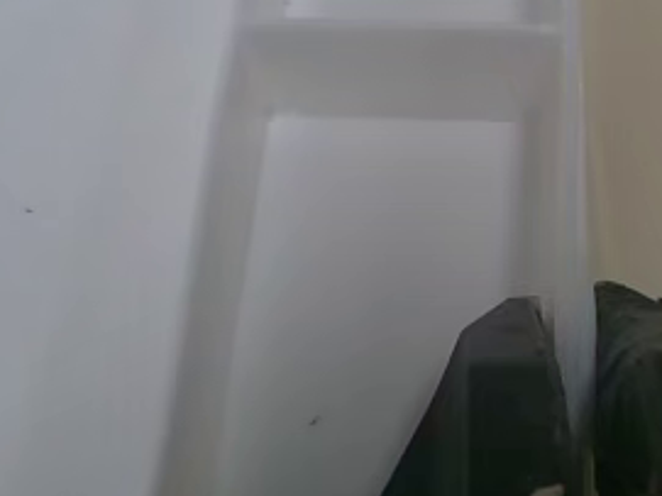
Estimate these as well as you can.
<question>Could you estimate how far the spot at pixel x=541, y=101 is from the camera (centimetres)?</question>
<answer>12.2 cm</answer>
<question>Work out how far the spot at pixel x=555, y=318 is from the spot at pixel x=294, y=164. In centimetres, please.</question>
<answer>4.1 cm</answer>
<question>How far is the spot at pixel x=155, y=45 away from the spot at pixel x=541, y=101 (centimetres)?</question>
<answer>5.2 cm</answer>
